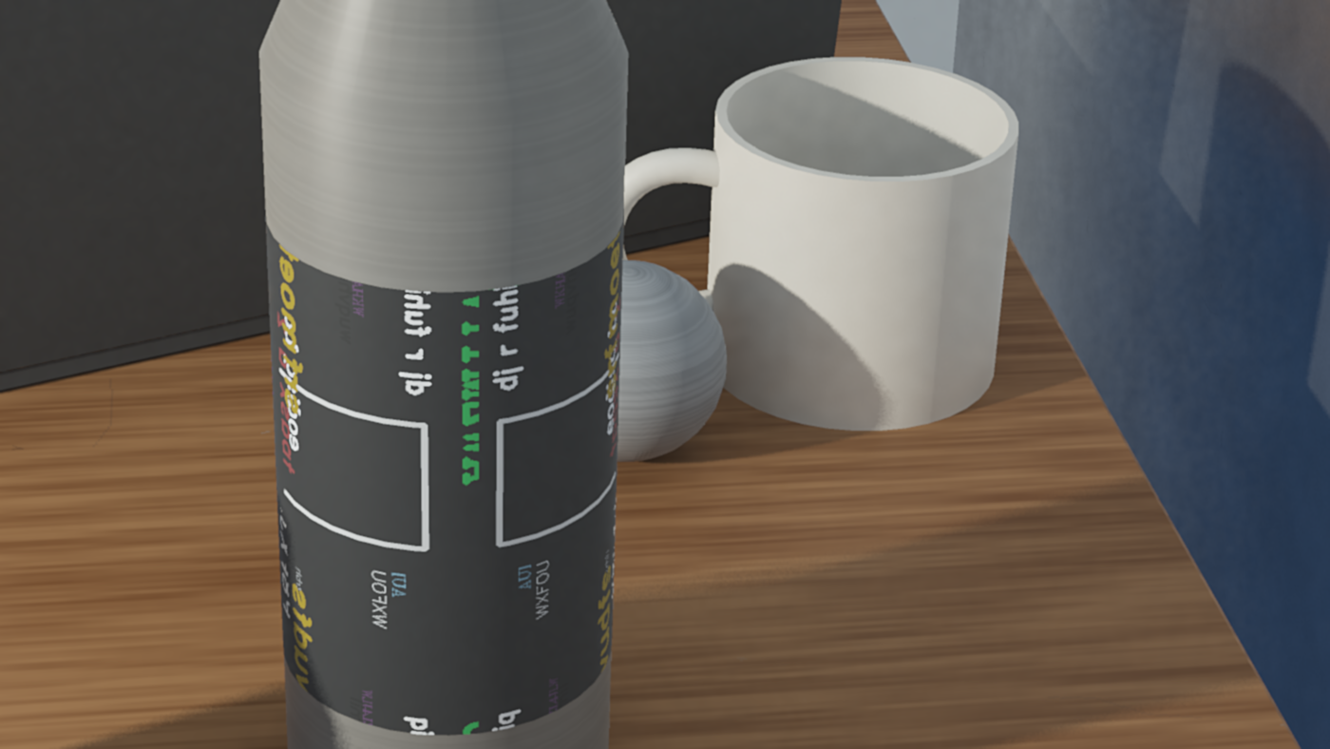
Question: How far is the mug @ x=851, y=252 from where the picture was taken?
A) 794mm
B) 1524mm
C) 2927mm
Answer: A

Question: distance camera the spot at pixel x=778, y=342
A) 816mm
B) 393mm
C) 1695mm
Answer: A

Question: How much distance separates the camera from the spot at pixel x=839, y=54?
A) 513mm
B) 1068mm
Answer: B

